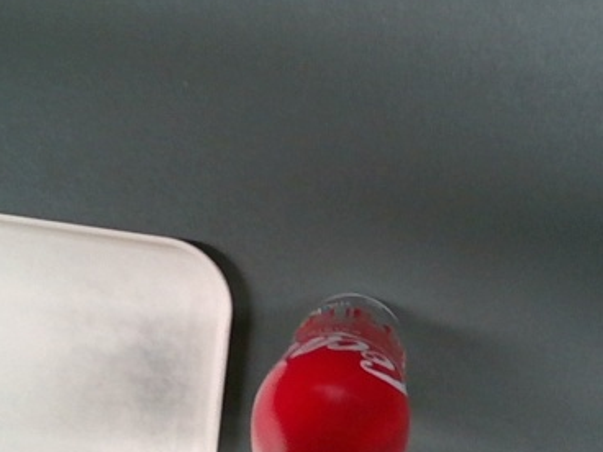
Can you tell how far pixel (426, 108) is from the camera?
29.0 cm
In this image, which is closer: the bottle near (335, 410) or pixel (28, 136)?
The bottle near (335, 410)
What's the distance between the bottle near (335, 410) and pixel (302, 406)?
0.9 cm
